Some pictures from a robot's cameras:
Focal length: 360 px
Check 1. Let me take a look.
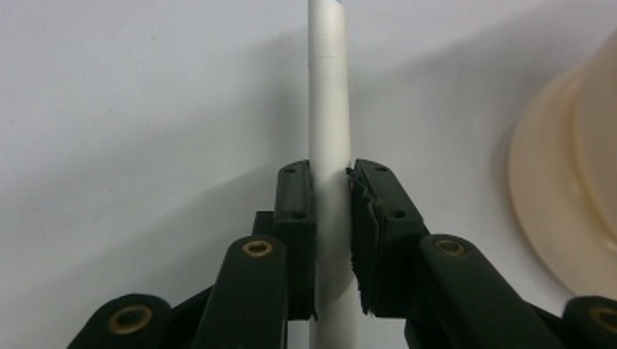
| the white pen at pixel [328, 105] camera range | 11.3cm. |
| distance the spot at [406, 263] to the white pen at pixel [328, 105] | 5.6cm. |
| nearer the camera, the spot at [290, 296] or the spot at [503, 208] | The spot at [290, 296]. |
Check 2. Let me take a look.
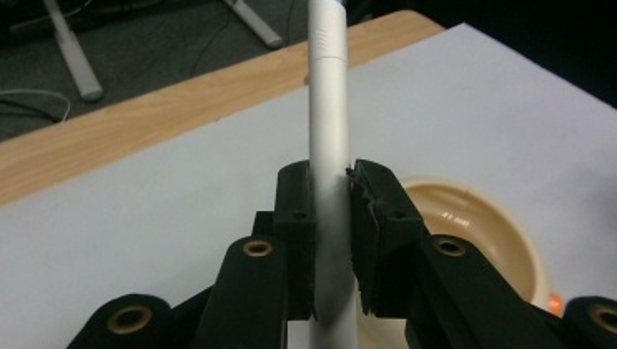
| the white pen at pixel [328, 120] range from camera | 10.8cm. |
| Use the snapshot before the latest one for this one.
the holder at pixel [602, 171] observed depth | 9.7cm. |
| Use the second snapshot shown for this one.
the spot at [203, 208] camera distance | 28.4cm. |
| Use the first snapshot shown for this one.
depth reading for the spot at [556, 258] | 11.9cm. |
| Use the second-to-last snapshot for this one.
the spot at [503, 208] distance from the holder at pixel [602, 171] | 4.4cm. |
